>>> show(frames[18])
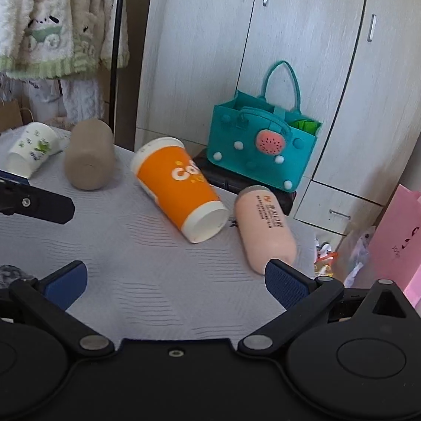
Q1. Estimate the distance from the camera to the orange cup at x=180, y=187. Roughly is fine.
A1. 13 in.

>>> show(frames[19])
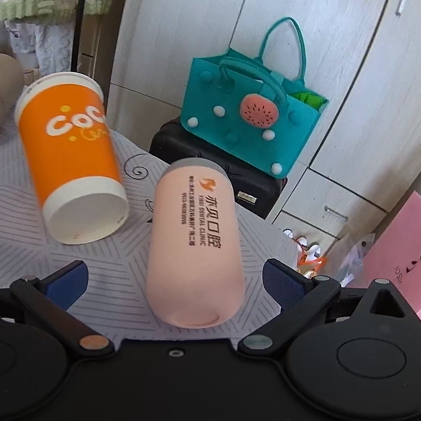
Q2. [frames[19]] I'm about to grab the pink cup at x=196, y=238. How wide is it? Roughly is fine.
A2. 2 in.

